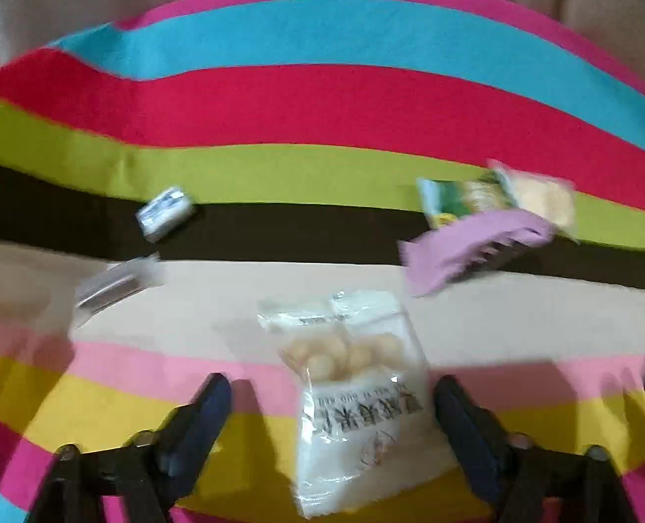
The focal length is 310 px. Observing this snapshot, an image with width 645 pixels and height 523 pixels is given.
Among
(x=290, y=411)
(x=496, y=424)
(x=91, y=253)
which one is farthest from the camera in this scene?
(x=91, y=253)

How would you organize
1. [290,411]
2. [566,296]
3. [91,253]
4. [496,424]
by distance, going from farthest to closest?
[91,253]
[566,296]
[290,411]
[496,424]

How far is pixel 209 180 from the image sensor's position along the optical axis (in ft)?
0.63

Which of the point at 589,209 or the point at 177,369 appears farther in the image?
the point at 589,209

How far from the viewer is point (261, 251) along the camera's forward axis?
0.561 ft

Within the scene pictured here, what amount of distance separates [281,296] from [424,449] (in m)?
0.10

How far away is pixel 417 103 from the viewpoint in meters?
0.19

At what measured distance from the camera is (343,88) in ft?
0.62

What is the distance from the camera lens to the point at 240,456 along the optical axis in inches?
3.82

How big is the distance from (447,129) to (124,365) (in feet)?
0.80

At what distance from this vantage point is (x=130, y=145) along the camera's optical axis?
190 millimetres

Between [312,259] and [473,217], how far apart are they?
0.09 m

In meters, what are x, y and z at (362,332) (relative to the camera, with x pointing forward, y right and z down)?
(0.124, 0.016, 0.030)

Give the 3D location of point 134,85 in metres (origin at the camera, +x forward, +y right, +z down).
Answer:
(0.188, -0.156, -0.152)

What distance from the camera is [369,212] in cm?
19.0

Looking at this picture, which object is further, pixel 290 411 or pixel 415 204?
pixel 415 204

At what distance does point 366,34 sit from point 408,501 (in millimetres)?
270

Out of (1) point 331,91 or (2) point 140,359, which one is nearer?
(2) point 140,359

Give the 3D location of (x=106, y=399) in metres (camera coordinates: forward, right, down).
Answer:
(0.109, -0.106, 0.063)

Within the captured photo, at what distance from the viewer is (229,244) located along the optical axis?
0.576 feet

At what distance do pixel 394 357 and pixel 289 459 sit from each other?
5.8 cm

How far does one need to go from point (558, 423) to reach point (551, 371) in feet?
0.09

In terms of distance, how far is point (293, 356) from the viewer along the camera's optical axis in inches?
4.66
